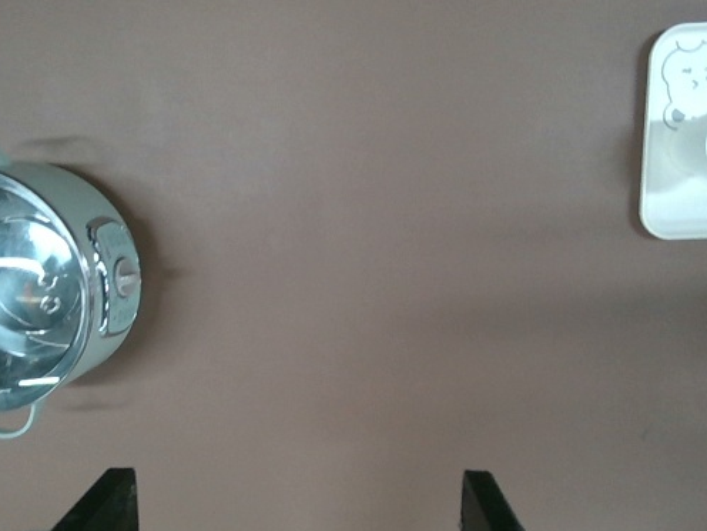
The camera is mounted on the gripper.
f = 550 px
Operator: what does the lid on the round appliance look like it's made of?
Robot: It looks like clear glass with a shiny metal rim.
Operator: Given 0.85 meters, is the tray at (686, 213) nearer the camera than that?
Robot: yes
Operator: Estimate depth: point (506, 233). Answer in a sentence.
Robot: I'd say 0.630 meters.
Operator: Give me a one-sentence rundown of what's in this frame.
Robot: A pale electric cooking pot with a clear lid is partly in view at the left and part of a white tray with a cartoon drawing is at the upper right, both on a plain brownish surface, with two dark gripper fingertips at the bottom edge.
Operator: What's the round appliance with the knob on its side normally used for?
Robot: It's normally used for cooking or heating food.
